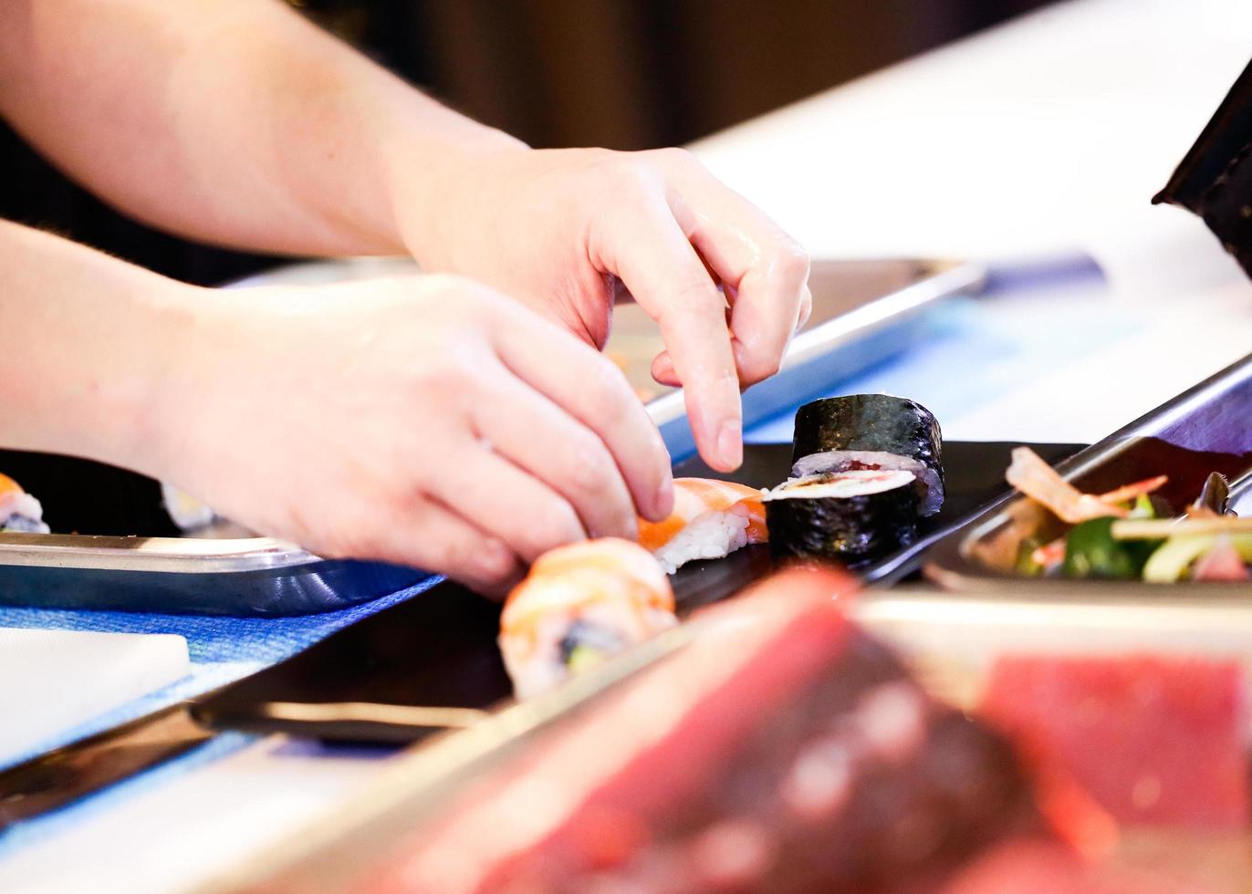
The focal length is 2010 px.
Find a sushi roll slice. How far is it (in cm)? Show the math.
Position in the image: (581, 611)
Opposite edges: (505, 659), (659, 565)
Size in pixels = sqrt((659 - 505)**2 + (659 - 565)**2) = 180 px
Real size ~ 4.6 cm
Depth = focal length * real size / size in pixels = 2010 * 4.6 / 180 = 51.4 cm
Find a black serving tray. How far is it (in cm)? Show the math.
Position in the image: (467, 628)
Opposite edges: (204, 722), (1074, 447)
Size in pixels = sqrt((1074 - 204)**2 + (722 - 447)**2) = 912 px
Real size ~ 25.2 cm
Depth = focal length * real size / size in pixels = 2010 * 25.2 / 912 = 55.5 cm
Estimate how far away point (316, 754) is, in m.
0.51
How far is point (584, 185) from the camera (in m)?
0.67
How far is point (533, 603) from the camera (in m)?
0.51
